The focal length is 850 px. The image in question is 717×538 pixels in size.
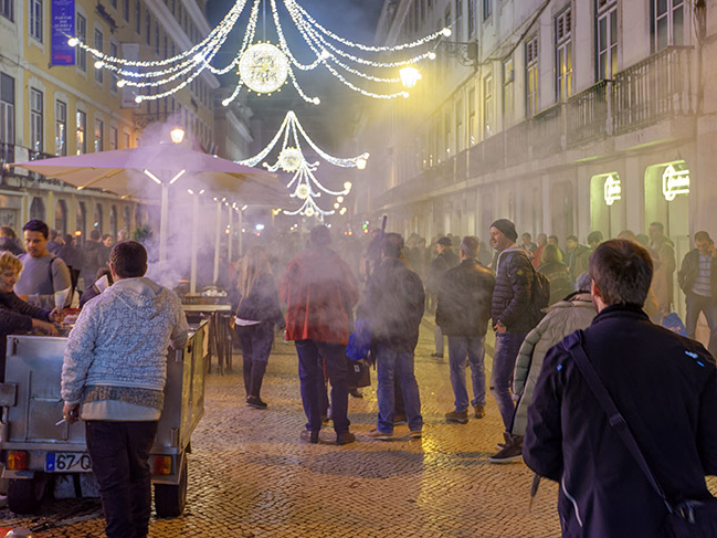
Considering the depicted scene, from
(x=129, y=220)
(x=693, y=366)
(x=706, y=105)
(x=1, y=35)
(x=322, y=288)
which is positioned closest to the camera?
(x=693, y=366)

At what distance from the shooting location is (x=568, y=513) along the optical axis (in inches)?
104

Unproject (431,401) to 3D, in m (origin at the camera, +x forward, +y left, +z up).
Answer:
(9.50, -0.82, -1.49)

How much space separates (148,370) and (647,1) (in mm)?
11979

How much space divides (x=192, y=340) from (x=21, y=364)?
40.3 inches

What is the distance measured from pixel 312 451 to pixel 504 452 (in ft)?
5.28

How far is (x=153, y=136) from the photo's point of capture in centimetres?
4323

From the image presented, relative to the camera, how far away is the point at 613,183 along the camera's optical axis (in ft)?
53.1

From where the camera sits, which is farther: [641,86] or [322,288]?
[641,86]

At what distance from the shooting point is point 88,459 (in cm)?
506

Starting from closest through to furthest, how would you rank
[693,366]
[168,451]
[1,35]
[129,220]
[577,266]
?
[693,366]
[168,451]
[577,266]
[1,35]
[129,220]

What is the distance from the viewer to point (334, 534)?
5078mm

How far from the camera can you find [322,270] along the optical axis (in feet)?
25.2

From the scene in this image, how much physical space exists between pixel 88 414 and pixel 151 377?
1.20 feet

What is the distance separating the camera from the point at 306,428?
7.64m

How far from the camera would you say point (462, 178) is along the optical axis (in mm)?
28722

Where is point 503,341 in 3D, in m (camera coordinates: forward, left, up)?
(7.23, -1.23, -0.62)

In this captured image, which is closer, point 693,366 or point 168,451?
point 693,366

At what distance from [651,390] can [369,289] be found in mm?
5320

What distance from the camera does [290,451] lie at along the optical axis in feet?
23.5

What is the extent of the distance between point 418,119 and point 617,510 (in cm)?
3992

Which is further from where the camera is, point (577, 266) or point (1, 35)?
point (1, 35)

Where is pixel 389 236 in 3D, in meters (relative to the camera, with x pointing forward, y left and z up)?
(7.77, -0.28, 0.29)
